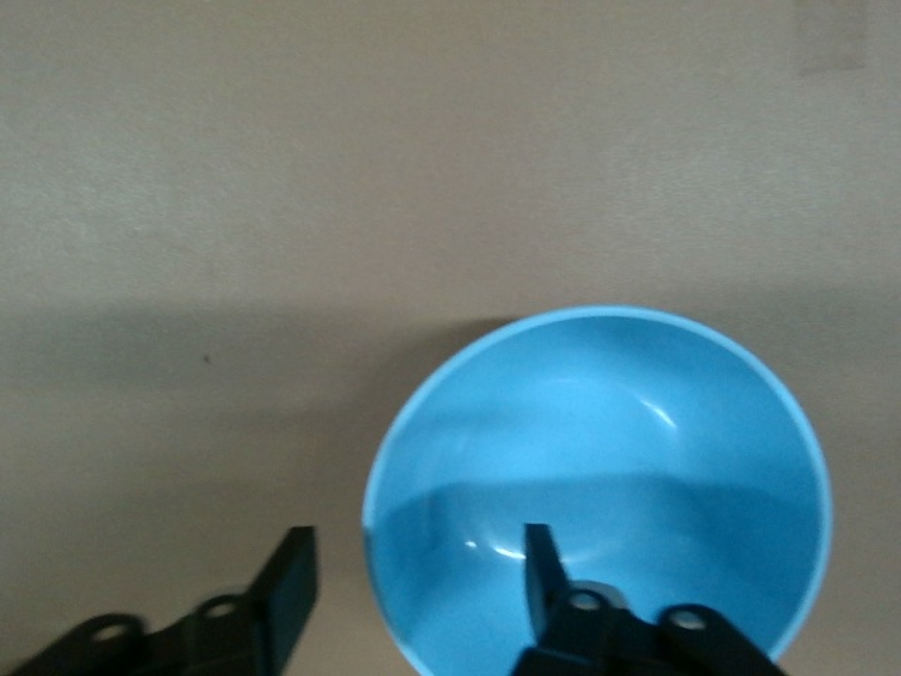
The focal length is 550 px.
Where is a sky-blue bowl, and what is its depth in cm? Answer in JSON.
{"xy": [627, 428], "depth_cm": 19.5}
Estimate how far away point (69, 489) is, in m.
0.21
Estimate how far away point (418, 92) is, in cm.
19.0
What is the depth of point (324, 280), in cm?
19.9
